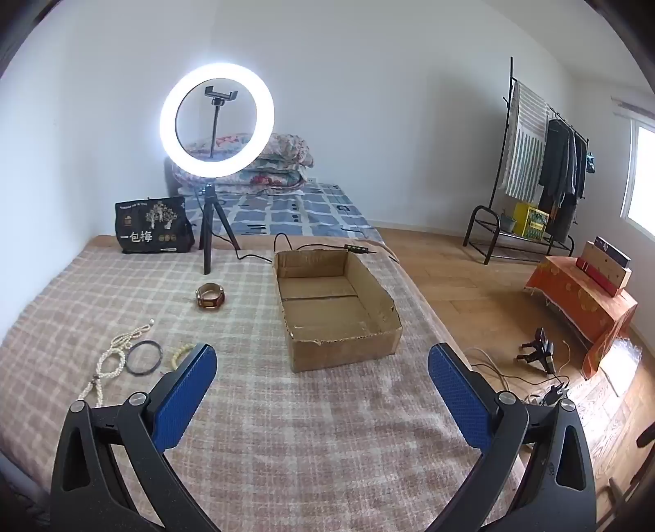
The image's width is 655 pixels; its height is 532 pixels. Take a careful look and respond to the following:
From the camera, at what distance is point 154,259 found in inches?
21.62

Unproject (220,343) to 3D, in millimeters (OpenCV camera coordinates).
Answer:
(-157, 111, 357)

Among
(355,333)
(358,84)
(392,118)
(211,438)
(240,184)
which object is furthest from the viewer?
(392,118)

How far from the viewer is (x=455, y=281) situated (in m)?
1.302

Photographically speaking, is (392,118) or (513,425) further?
(392,118)

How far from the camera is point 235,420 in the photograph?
0.253 metres

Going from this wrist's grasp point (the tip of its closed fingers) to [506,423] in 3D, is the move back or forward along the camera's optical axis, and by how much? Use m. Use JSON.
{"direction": "back", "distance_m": 0.079}

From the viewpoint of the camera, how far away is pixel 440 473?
0.200 m

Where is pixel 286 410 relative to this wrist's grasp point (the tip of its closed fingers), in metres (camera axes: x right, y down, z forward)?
(-0.045, 0.136, 0.149)

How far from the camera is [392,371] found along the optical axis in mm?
350

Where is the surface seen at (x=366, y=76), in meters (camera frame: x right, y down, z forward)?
(0.303, -1.356, 1.338)

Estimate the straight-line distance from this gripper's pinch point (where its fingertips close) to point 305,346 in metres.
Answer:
0.186

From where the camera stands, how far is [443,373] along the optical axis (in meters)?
0.089

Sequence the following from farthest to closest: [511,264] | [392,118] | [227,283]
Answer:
[511,264]
[392,118]
[227,283]

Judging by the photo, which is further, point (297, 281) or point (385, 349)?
point (297, 281)

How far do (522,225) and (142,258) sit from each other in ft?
7.749

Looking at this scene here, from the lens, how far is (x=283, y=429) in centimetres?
25.3

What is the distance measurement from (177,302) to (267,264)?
0.759ft

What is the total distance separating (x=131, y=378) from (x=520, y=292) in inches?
73.30

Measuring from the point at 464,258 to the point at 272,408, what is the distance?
1.750 m

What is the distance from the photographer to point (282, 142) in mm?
1120

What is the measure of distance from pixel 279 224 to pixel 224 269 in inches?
14.38

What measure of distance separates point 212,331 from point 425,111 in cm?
194.5

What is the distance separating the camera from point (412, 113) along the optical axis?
1.489 metres

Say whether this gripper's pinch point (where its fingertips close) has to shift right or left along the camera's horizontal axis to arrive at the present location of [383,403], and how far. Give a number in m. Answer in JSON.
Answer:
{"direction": "right", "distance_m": 0.081}

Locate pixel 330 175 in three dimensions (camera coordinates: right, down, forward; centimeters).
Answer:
(6.1, -69.3, 171.6)
